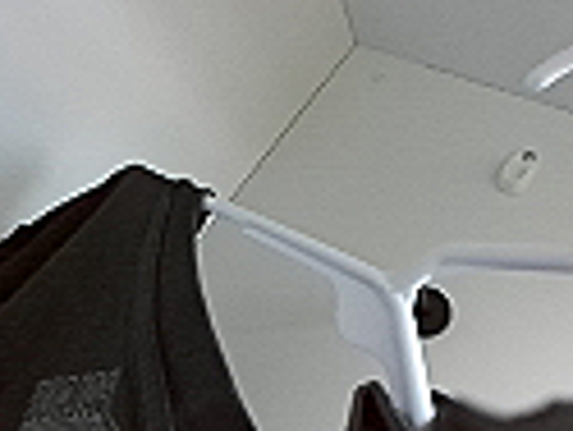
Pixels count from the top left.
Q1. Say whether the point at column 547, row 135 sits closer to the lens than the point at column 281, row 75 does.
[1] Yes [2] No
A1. [1] Yes

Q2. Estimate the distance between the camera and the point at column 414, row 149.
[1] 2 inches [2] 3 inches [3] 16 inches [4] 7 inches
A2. [3] 16 inches

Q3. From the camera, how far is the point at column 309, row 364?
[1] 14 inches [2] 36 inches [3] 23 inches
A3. [1] 14 inches

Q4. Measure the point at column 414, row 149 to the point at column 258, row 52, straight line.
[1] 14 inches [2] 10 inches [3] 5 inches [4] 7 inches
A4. [4] 7 inches

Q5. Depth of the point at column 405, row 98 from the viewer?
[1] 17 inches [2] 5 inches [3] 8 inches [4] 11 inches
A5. [1] 17 inches

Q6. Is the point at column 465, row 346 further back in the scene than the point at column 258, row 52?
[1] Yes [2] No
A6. [2] No

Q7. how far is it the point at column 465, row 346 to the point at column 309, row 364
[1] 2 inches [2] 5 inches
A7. [2] 5 inches

